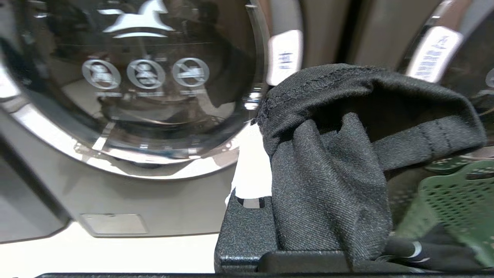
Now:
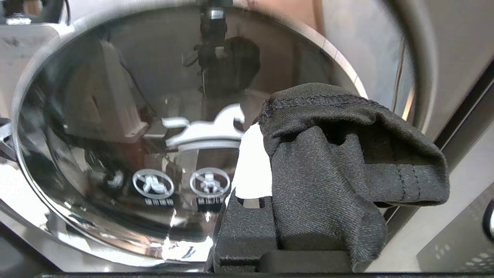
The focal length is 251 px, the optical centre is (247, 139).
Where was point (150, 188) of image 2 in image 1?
[98, 79]
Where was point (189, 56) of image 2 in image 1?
out of view
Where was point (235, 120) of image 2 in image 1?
[156, 11]
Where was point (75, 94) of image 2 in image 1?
out of view
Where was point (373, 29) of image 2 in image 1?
out of view
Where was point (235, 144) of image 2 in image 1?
[161, 36]
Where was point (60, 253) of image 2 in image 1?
[31, 149]
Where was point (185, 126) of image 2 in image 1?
[118, 15]
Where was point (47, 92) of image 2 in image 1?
out of view
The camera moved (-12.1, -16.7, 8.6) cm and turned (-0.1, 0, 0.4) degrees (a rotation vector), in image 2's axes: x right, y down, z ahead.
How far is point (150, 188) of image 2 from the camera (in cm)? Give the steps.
Same point in image 1: (98, 79)
Lens distortion: small
Without the rotation = (98, 79) rotated by (0.1, 0, -0.4) degrees = (98, 80)
Disparity in y = 80 - 188 = -108 px
Pixels from centre = 80 - 139 = -59 px
Depth = (focal length × move down - pixels from centre × move ahead) / disparity = (251 × (-16.7) - (-59) × 8.6) / (-108) = (-4191.7 - (-507.4)) / (-108) = -3684.3 / (-108) = 34.1 cm
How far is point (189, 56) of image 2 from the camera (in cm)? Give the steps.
Same point in image 1: out of view, so can't triangulate
Estimated depth ≈ 22.4 cm
